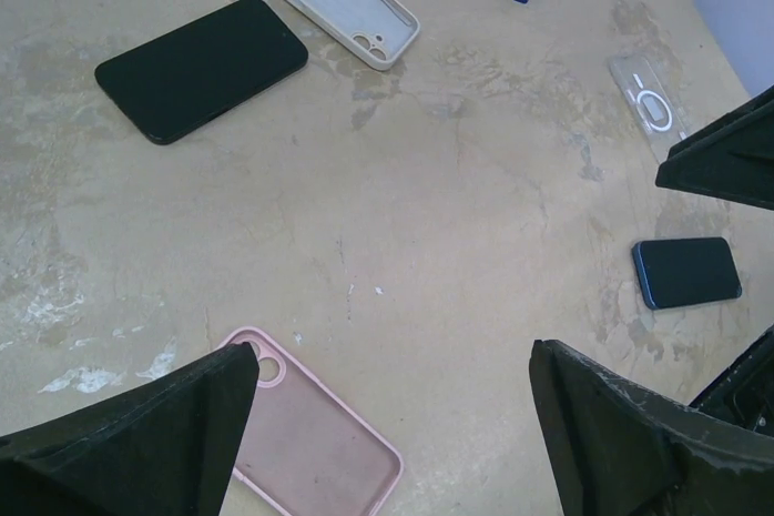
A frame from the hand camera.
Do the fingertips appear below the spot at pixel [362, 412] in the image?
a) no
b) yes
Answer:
a)
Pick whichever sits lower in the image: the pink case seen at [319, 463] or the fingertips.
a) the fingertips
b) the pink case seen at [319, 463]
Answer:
b)
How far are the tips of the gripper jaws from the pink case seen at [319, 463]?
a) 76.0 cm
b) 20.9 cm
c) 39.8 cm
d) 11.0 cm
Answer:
b)
